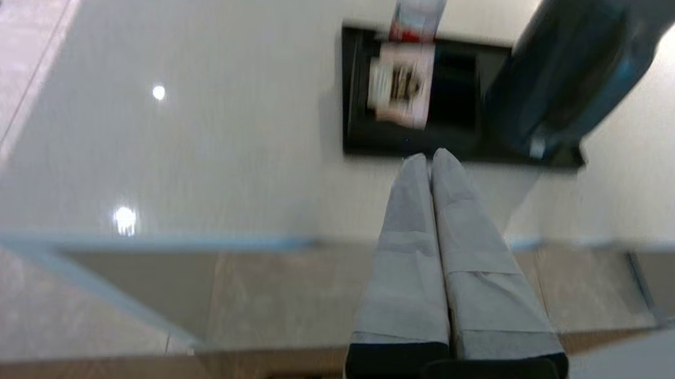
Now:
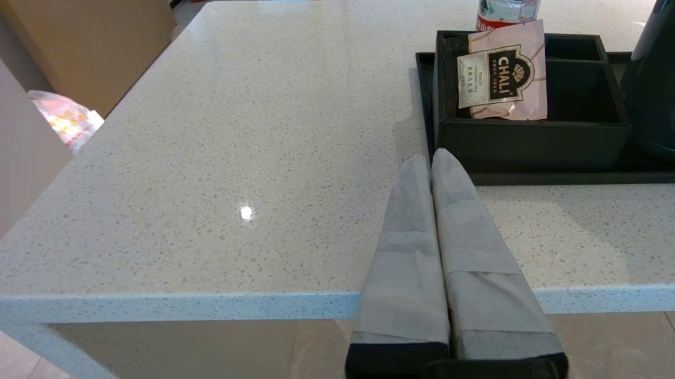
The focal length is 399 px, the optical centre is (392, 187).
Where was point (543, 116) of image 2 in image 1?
[424, 123]
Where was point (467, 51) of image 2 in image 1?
[378, 56]
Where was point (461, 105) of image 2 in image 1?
[369, 104]
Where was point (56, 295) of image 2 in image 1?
[67, 234]
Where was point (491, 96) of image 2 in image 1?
[391, 99]
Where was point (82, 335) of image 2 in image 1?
[78, 255]
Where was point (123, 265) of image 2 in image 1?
[114, 212]
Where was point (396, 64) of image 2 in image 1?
[323, 27]
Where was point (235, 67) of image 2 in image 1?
[174, 14]
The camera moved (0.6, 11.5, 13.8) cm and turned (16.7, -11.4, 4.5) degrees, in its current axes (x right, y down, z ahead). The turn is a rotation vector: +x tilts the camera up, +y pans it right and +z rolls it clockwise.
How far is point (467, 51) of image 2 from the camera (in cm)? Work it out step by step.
Match in image 1: (378, 56)
Lens distortion: small
With the camera's turn undone = (378, 56) rotated by (-16.7, 11.4, -4.5) degrees = (452, 175)
Shift in y = 175 - 51 = 124 px
Pixels from centre = 175 - 187 = -12 px
Depth = (focal length × move down - pixels from centre × move ahead) / shift = (399 × 11.5 - (-12) × 13.8) / 124 = (4588.5 - (-165.6)) / 124 = 4754.1 / 124 = 38.3 cm
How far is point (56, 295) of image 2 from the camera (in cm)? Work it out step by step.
Match in image 1: (67, 234)
Lens distortion: small
With the camera's turn undone = (67, 234) rotated by (-16.7, 11.4, -4.5) degrees = (171, 367)
Shift in x = 171 - 56 = 115 px
Pixels from centre = 171 - 392 = -221 px
Depth = (focal length × move right - pixels from centre × move ahead) / shift = (399 × 0.6 - (-221) × 13.8) / 115 = (239.4 - (-3049.8)) / 115 = 3289.2 / 115 = 28.6 cm
